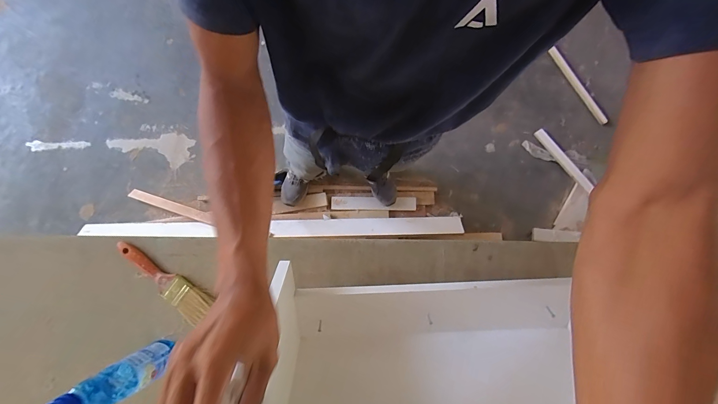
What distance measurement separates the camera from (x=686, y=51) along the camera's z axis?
0.598ft

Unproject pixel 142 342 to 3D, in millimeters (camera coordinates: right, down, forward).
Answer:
(-406, 263, 586)

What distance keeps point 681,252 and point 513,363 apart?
0.355m

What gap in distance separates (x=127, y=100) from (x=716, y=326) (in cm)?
184.6

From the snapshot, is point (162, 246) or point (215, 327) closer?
point (215, 327)

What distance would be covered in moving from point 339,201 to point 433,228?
421 mm

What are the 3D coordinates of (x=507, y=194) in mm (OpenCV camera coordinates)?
(643, -33, 1355)

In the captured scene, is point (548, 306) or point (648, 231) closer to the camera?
point (648, 231)

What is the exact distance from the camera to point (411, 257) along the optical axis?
60.4cm

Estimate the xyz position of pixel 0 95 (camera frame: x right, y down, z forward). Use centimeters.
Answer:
(-164.1, -48.8, 143.2)

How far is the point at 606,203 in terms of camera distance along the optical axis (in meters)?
0.229

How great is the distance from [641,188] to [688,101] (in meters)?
0.056

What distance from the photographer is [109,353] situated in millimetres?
584

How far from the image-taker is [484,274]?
0.596m

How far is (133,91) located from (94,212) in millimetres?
567

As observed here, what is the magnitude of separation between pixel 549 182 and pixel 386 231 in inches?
29.01

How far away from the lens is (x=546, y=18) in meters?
0.257

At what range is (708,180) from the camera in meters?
0.185

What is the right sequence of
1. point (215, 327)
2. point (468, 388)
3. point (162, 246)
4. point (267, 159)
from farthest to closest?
point (162, 246) → point (468, 388) → point (267, 159) → point (215, 327)

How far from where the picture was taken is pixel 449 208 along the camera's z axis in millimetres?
1368

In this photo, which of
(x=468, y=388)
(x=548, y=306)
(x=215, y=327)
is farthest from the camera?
(x=548, y=306)

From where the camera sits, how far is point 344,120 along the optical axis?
18.59 inches

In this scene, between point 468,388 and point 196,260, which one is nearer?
point 468,388
